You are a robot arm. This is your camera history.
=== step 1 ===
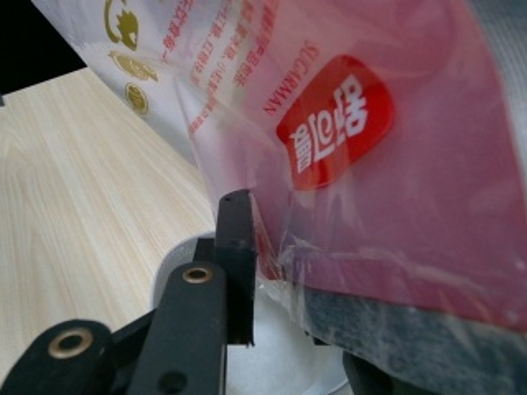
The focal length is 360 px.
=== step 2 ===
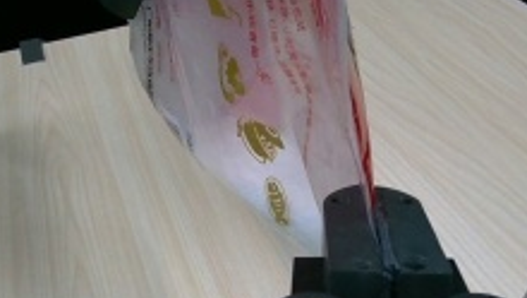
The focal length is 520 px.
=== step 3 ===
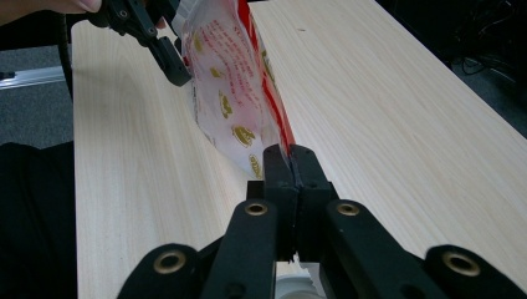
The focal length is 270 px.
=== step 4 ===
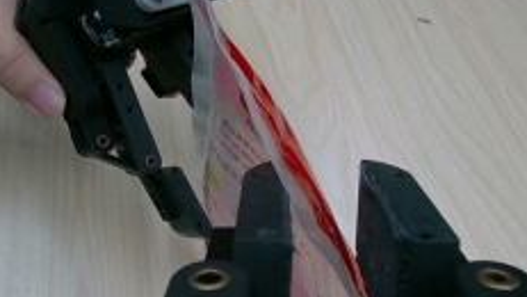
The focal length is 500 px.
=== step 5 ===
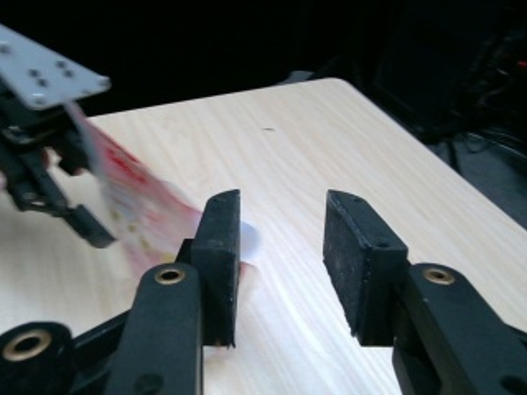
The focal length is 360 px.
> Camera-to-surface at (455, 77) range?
142.0 centimeters
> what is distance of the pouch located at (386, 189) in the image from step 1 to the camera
6.4 centimeters
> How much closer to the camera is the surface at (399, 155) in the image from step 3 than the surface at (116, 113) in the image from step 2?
11.9 centimeters
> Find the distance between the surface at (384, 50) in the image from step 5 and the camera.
148.1 centimeters
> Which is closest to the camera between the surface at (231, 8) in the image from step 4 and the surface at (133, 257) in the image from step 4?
the surface at (133, 257) in the image from step 4
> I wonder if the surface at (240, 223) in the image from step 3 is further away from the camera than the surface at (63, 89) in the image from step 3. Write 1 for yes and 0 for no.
0
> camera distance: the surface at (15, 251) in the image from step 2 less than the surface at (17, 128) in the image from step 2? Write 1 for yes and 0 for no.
1
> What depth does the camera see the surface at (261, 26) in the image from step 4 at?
42.9 centimeters
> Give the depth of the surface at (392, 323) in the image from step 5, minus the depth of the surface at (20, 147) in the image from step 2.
-37.5 centimeters
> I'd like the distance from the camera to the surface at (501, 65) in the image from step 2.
50.0 centimeters
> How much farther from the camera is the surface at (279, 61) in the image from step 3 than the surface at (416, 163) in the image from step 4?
7.7 centimeters
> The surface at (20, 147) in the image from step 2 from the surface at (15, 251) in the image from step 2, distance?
11.4 centimeters
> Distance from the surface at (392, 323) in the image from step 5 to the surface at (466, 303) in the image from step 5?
1.9 centimeters
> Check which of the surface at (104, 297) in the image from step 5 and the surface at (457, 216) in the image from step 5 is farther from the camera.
the surface at (457, 216) in the image from step 5
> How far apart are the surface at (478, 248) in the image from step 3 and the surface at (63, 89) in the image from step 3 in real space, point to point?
140.5 centimeters
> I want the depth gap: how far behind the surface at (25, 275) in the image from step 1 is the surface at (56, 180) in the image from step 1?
8.0 centimeters
